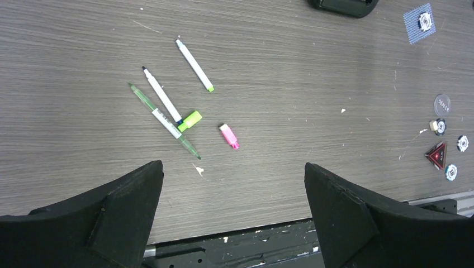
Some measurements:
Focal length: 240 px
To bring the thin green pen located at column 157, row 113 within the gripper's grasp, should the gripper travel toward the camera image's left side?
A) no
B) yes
B) yes

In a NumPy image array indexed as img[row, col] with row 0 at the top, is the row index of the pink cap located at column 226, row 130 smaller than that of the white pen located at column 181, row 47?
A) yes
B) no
B) no

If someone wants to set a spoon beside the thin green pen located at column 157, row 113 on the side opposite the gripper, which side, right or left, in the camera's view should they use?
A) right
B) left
B) left

